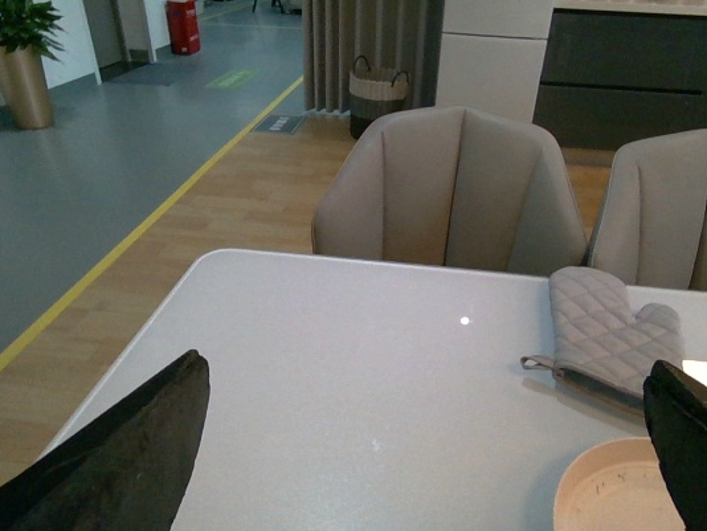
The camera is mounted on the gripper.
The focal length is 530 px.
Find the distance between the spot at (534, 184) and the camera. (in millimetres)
Looks like 897 mm.
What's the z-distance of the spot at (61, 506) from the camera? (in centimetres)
That's 6.4 cm.
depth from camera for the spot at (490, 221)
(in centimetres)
Somewhere near 94.6 cm.
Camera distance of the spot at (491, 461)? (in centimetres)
About 50.1 cm from the camera.
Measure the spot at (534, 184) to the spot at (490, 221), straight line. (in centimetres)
My estimate is 10.1 cm.
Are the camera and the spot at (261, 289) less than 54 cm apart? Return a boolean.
False
